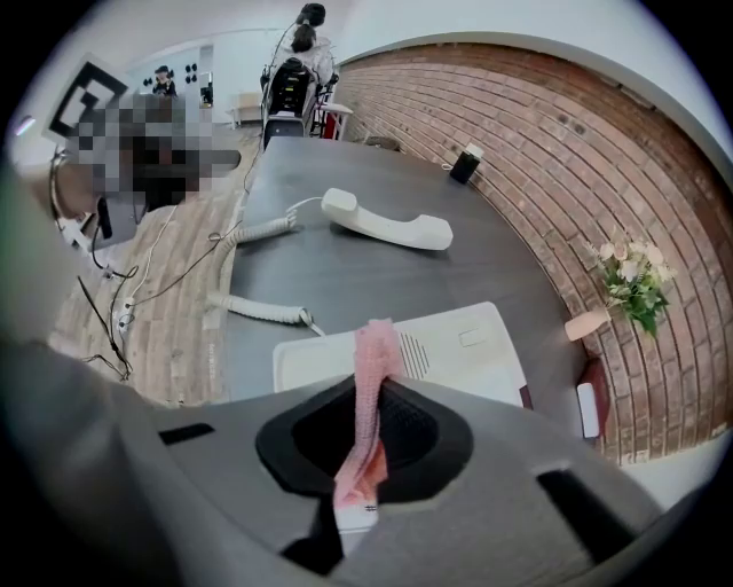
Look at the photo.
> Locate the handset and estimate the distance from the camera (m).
(383, 222), 0.255m
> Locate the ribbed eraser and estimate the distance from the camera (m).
I can't tell, because I don't see any ribbed eraser.
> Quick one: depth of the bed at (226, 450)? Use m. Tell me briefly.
I don't see the bed anywhere in the frame.
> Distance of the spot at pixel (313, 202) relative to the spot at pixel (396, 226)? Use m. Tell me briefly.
From the spot at pixel (396, 226) to the spot at pixel (313, 202) it is 0.149m.
